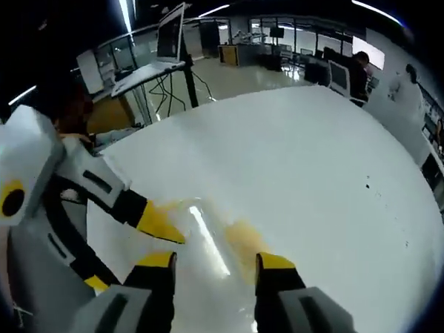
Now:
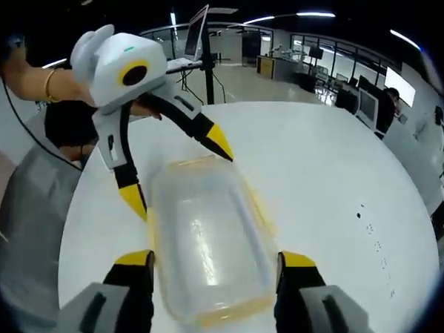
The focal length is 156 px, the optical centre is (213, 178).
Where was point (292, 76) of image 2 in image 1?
[256, 58]
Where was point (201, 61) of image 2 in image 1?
[183, 62]
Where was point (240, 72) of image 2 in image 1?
[204, 65]
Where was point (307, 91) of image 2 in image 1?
[274, 71]
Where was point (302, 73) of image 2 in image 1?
[265, 54]
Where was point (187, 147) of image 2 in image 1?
[202, 155]
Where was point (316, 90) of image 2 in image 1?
[283, 68]
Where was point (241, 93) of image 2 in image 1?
[210, 85]
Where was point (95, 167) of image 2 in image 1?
hidden
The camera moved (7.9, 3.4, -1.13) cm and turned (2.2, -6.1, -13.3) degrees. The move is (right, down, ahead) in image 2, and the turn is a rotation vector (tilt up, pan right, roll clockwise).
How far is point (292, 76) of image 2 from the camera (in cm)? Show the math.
Match in image 1: (256, 58)
Lens distortion: too large to triangulate
Estimated depth ≈ 331.7 cm
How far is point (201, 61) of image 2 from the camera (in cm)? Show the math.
Match in image 1: (183, 62)
Lens distortion: too large to triangulate
Estimated depth ≈ 43.4 cm
